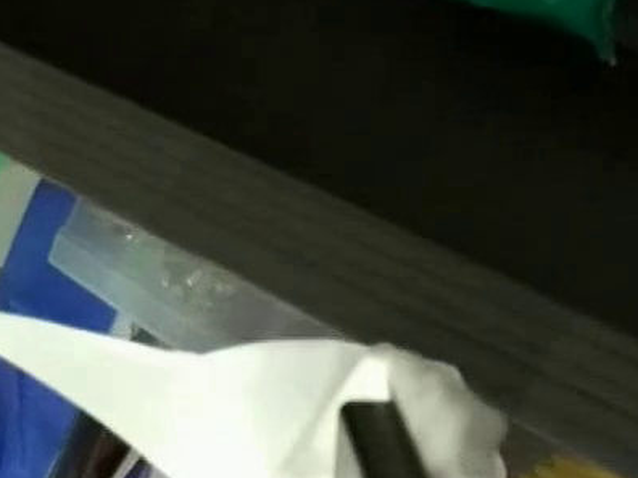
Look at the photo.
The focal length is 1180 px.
<question>Identify whichever of point (582, 23) and point (287, 308) lies farther from the camera.</question>
<answer>Point (582, 23)</answer>
<question>Distance of point (366, 333) from the lens?</question>
<answer>24.9cm</answer>
<question>Please compare point (445, 164) and point (134, 24) and say which is nearer to the camera.</question>
<answer>Point (445, 164)</answer>
<question>what depth is point (142, 276) at</question>
<answer>30.3cm</answer>
<question>How much distance separates the camera from point (400, 280)?</question>
<answer>24.8cm</answer>
